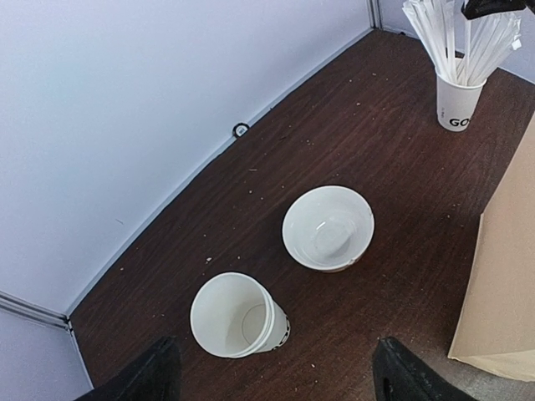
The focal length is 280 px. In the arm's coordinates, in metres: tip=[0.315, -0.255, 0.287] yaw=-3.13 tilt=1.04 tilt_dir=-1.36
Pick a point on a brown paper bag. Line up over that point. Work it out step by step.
Brown paper bag: at (495, 336)
Where the gripper would land: (346, 365)
Error right in the picture ≈ 0.142 m
Error up in the picture ≈ -0.002 m
Picture right, in the arm's axes = (cos(yaw), sin(yaw)) = (cos(-3.13), sin(-3.13)) = (-1.000, -0.012)
Picture up, in the arm's axes = (-sin(yaw), cos(yaw)) = (0.012, -1.000)
Move = error right · picture right + error up · picture up = 0.142 · (-1.000, -0.012) + (-0.002) · (0.012, -1.000) = (-0.142, 0.000) m
Goal = tip + move = (0.315, -0.255) + (-0.142, 0.000) = (0.173, -0.255) m
Distance to move = √((-0.142)² + 0.000²) = 0.142 m
Lined up before moving (within 0.02 m)? 0.142 ≥ 0.02, so no
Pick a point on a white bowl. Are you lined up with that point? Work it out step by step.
White bowl: at (328, 225)
Where the gripper would land: (346, 365)
Error right in the picture ≈ -0.007 m
Error up in the picture ≈ 0.191 m
Picture right, in the arm's axes = (cos(yaw), sin(yaw)) = (cos(-3.13), sin(-3.13)) = (-1.000, -0.012)
Picture up, in the arm's axes = (-sin(yaw), cos(yaw)) = (0.012, -1.000)
Move = error right · picture right + error up · picture up = -0.007 · (-1.000, -0.012) + 0.191 · (0.012, -1.000) = (0.009, -0.191) m
Goal = tip + move = (0.315, -0.255) + (0.009, -0.191) = (0.324, -0.446) m
Distance to move = √(0.009² + (-0.191)²) = 0.191 m
Lined up (within 0.02 m)? 0.191 ≥ 0.02, so no
